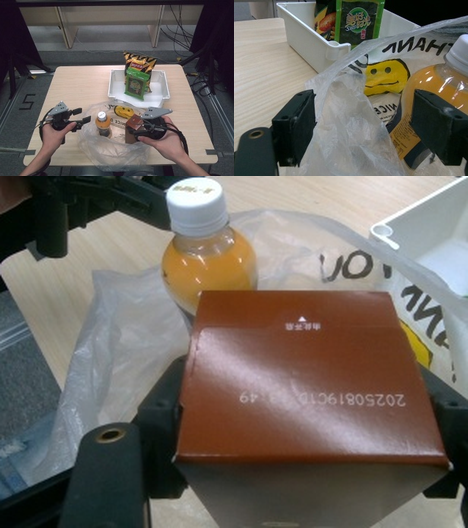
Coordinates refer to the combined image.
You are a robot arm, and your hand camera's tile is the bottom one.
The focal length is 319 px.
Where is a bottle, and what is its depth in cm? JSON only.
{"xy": [205, 249], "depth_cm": 17.1}
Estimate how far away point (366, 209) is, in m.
0.440
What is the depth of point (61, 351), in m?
0.317
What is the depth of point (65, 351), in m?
0.317
